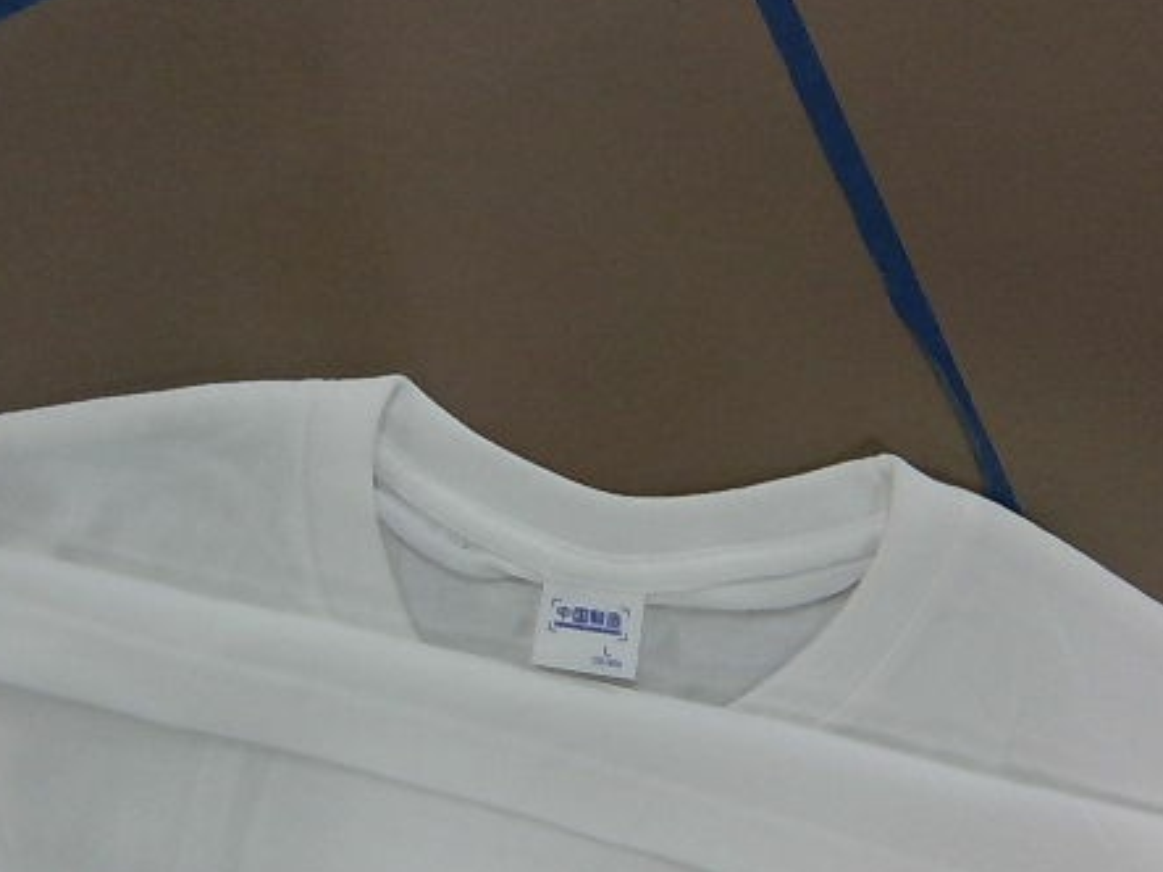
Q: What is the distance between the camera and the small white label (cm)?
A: From the lens, the small white label is about 35.4 centimeters away.
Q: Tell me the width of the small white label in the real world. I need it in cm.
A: The span of the small white label from edge to edge is 3.1 centimeters.
